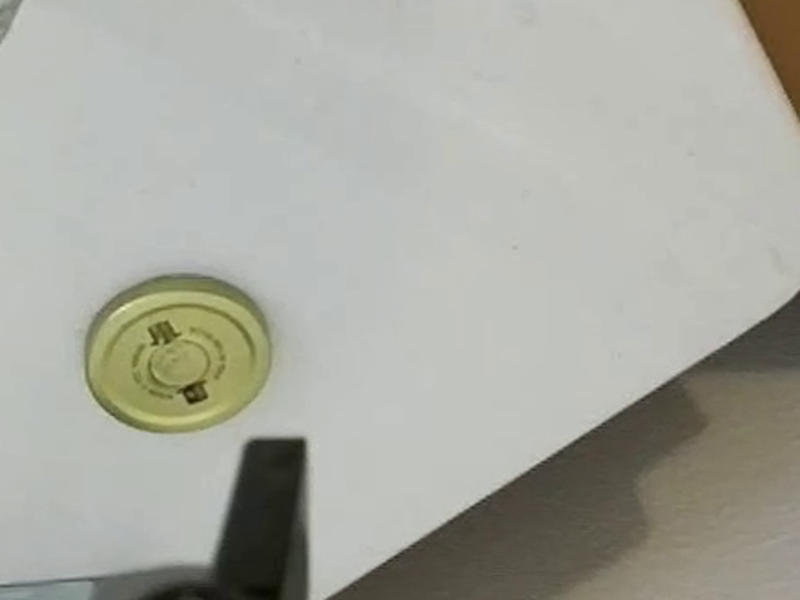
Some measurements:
> What width must the gripper clear to close on the round yellow-green lid near (179,345) (cm)?
Around 6.4 cm.
